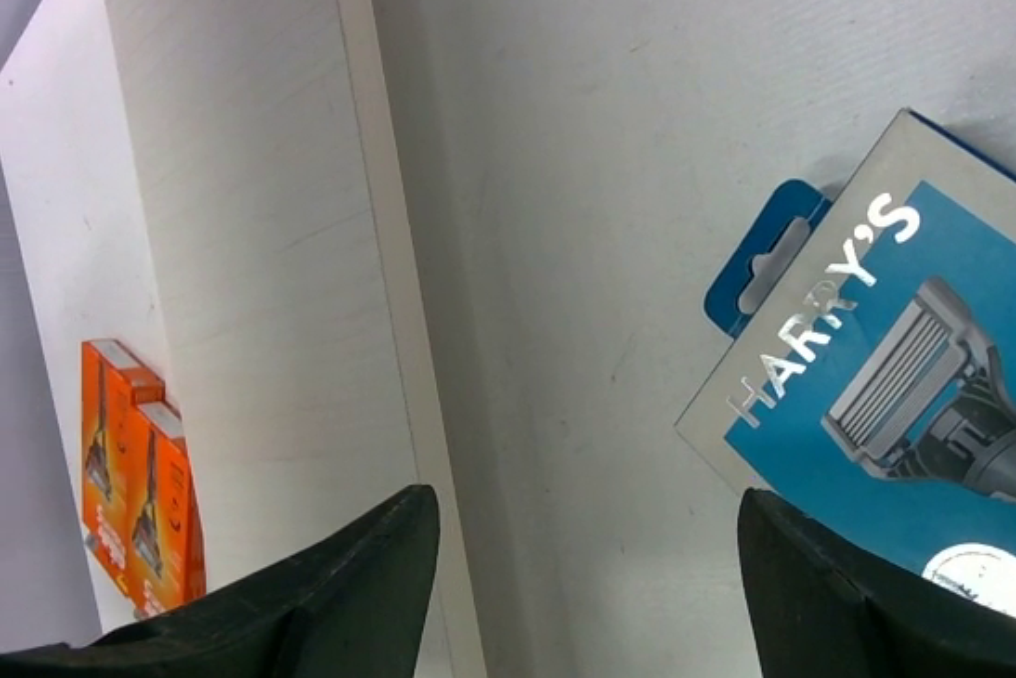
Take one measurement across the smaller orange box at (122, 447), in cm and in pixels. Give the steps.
Physical span ≈ 20.7 cm
Endpoints: (122, 346), (122, 589)
Span in the image = 589 − 346 = 243 px
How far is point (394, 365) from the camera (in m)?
0.268
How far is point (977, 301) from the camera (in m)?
0.171
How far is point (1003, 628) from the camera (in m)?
0.075
